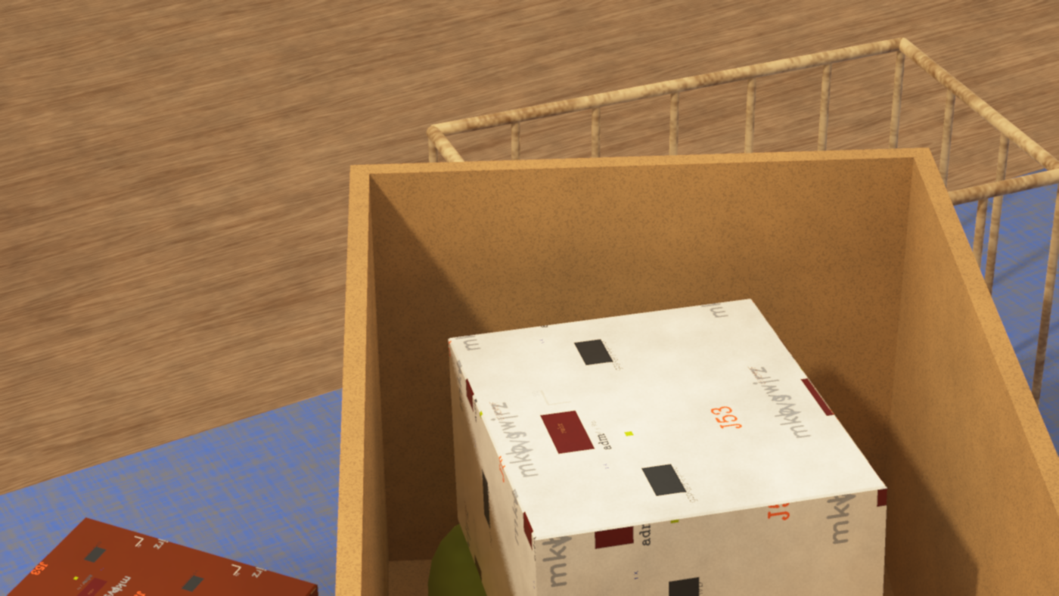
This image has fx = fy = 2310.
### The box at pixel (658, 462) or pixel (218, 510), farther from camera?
Pixel (218, 510).

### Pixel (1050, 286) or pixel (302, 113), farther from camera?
Pixel (302, 113).

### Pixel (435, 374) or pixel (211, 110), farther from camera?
Pixel (211, 110).

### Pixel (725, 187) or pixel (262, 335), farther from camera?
Pixel (262, 335).

